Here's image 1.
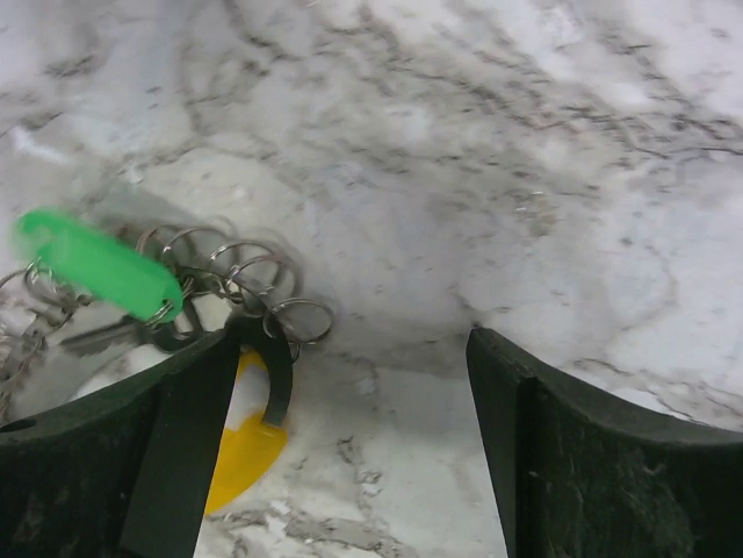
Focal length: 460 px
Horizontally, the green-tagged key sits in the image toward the left.
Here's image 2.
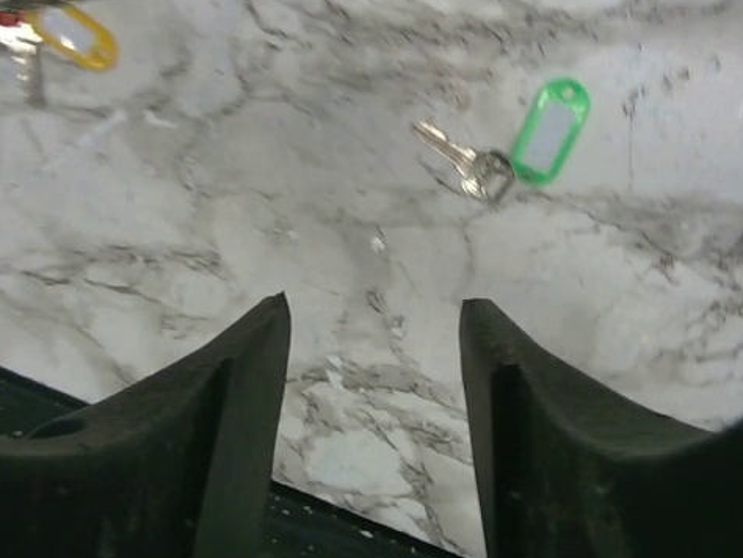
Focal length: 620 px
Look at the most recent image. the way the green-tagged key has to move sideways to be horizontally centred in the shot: left.
